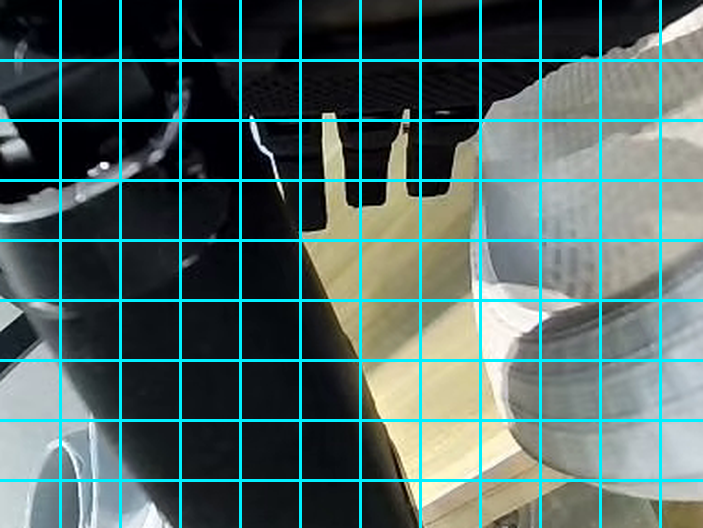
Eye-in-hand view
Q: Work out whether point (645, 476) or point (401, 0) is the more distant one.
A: point (645, 476)
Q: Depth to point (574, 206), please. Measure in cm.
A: about 12 cm
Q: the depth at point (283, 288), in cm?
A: about 7 cm
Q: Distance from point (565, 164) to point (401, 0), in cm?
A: about 9 cm
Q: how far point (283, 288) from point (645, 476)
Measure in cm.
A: about 7 cm
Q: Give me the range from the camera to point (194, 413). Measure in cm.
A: about 7 cm
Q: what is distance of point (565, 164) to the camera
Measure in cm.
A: about 13 cm
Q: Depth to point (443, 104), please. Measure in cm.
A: about 8 cm
